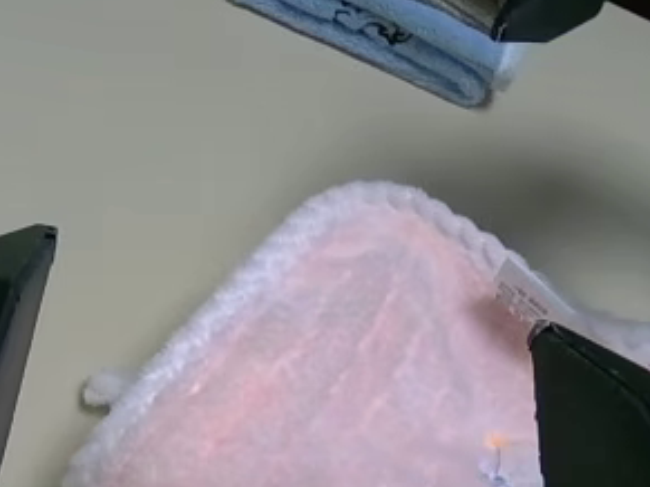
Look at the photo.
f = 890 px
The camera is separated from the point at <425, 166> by 41.4 cm.
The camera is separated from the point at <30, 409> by 26.1 cm.
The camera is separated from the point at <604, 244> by 41.5 cm.
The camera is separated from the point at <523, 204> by 41.6 cm.
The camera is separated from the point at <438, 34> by 44.0 cm.
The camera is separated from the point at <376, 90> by 44.7 cm.
